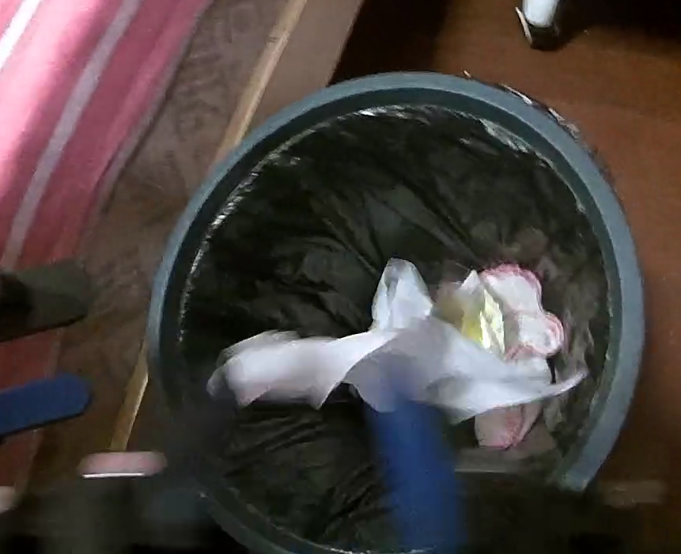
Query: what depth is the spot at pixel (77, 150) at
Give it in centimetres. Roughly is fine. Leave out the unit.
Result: 27
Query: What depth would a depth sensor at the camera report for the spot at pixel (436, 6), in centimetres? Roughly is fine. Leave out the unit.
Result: 64
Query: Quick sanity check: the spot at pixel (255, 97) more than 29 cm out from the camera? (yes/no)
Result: Yes.
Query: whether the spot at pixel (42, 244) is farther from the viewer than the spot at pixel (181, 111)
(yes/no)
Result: No.
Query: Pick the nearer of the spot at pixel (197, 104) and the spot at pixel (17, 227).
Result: spot at pixel (17, 227)
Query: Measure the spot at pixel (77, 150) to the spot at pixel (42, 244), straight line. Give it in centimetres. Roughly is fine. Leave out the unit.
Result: 6
